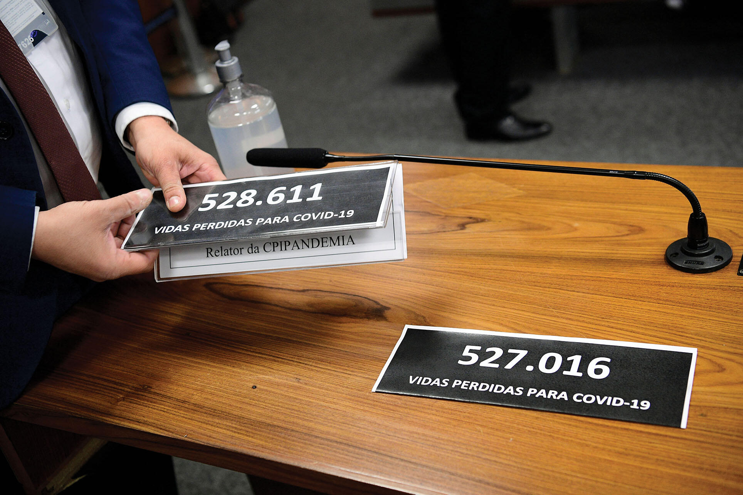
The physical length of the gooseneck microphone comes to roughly 51.0 cm.
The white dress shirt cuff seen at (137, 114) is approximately 7.0 cm in width.
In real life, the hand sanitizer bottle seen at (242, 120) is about 17.8 cm long.
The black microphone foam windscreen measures 2.1 cm across.
